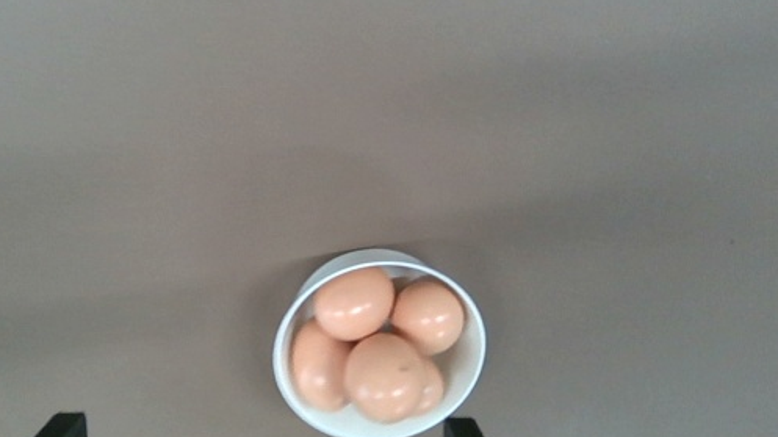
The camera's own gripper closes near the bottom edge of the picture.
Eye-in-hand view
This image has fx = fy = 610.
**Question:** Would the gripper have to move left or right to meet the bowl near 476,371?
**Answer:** Right

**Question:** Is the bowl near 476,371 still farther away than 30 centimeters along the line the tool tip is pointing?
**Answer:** No

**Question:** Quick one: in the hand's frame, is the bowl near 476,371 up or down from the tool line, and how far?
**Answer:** 5.6 centimeters down

